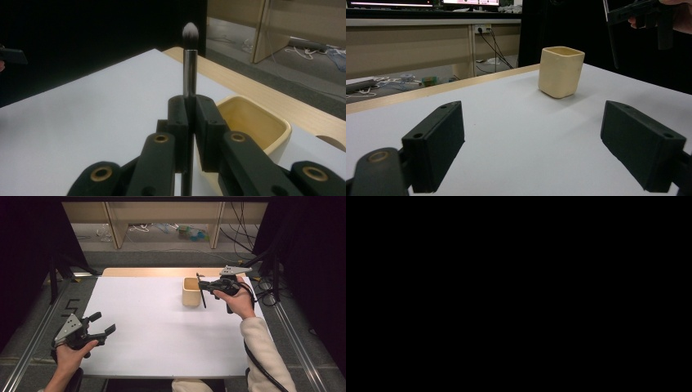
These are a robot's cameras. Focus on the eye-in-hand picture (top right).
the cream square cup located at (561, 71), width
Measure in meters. Probably around 0.103 m.
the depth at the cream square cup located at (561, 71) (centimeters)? Its depth is about 42.1 cm.
